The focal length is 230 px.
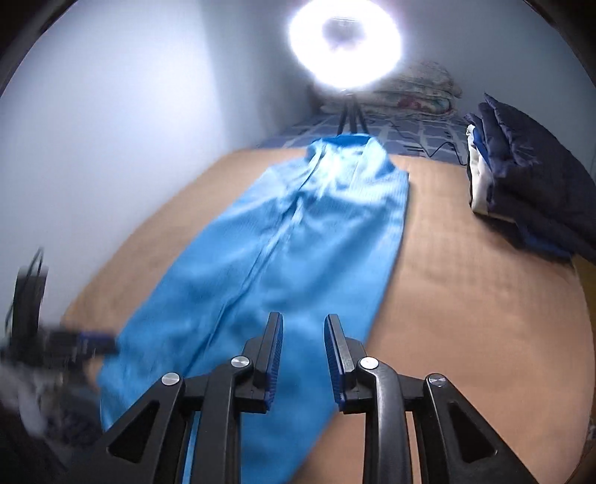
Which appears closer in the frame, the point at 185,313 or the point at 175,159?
the point at 185,313

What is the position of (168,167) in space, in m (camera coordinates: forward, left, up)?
(0.487, 0.339, 0.227)

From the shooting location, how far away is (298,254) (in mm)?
325

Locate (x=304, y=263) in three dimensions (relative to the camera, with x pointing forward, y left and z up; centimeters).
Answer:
(31.2, -0.3, -0.9)

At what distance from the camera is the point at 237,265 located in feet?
1.073

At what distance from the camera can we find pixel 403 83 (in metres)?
0.773

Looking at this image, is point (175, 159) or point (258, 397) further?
point (175, 159)

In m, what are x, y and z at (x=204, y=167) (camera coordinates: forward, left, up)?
(0.592, 0.282, 0.259)

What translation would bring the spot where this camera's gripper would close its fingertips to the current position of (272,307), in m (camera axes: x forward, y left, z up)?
(0.138, 0.036, -0.023)

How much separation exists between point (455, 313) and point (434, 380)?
8.96 inches

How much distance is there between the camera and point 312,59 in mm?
431

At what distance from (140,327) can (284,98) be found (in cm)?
97.0

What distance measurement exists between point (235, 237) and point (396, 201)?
0.957 feet

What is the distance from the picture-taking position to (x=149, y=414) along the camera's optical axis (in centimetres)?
5.0

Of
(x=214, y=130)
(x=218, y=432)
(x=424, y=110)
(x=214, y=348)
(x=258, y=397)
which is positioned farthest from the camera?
(x=424, y=110)

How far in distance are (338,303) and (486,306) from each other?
205 mm

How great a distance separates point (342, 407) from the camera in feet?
0.223

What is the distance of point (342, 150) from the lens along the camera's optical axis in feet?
1.786

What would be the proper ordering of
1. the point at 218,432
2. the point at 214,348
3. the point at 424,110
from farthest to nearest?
the point at 424,110 → the point at 214,348 → the point at 218,432

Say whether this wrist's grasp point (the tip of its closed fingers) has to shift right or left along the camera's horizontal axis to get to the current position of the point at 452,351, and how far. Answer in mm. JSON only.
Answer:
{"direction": "right", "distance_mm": 170}

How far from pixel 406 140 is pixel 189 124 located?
72.8cm

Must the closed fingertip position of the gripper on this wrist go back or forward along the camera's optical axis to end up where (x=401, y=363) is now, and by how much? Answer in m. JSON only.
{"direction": "forward", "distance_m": 0.084}

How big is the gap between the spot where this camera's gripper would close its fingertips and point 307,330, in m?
0.122

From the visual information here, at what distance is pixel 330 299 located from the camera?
0.268 m

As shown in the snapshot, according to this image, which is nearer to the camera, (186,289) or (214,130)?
(186,289)

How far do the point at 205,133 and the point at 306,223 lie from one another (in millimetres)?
456

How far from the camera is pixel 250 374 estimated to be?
0.250 feet
